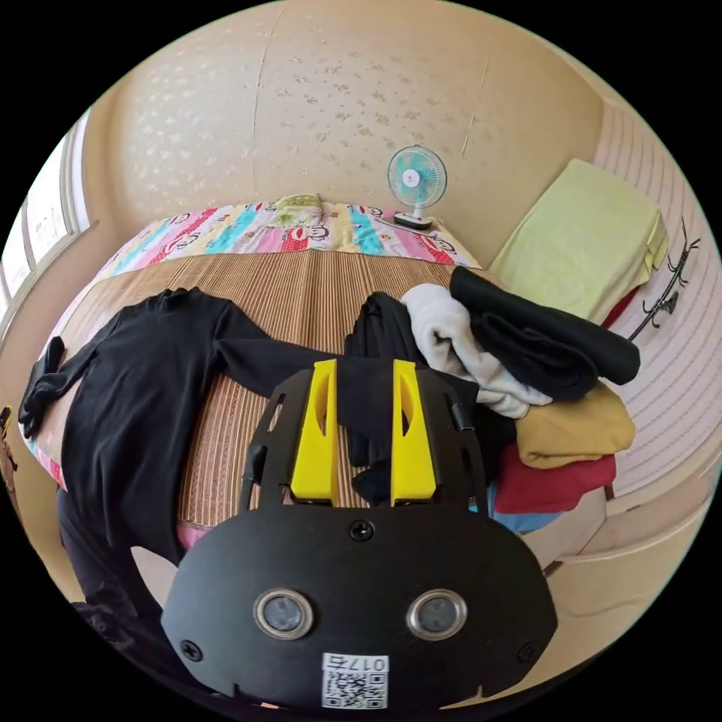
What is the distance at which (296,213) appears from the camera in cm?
98.5

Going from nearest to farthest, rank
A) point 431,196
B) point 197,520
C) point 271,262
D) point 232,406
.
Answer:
point 197,520, point 232,406, point 271,262, point 431,196

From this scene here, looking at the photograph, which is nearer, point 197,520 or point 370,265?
point 197,520

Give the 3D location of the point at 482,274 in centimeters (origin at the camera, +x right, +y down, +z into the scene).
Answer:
(59.6, -46.7, 87.8)

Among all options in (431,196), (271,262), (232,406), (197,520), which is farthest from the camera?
(431,196)

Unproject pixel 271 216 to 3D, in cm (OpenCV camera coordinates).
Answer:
(-55.2, -93.6, 102.5)

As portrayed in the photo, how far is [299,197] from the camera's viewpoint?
1.045 meters

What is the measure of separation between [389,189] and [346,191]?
31.2cm

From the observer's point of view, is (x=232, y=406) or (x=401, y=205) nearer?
(x=232, y=406)

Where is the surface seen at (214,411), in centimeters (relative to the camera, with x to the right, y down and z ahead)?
(-30.6, 8.7, 37.5)

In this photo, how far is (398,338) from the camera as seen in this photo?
37.8 cm

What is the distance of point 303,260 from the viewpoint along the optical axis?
730mm

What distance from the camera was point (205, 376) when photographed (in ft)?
1.315

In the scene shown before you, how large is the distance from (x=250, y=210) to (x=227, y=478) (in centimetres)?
155.9

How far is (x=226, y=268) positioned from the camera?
659mm

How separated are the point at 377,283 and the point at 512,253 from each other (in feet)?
5.266

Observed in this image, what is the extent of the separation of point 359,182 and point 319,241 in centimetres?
79.3

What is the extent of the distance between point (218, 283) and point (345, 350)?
539 mm

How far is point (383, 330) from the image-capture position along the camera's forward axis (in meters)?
0.416

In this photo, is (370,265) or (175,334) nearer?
(175,334)

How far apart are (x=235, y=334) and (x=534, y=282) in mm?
1920

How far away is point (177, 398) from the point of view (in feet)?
1.166

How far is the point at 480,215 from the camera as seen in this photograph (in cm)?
129.3
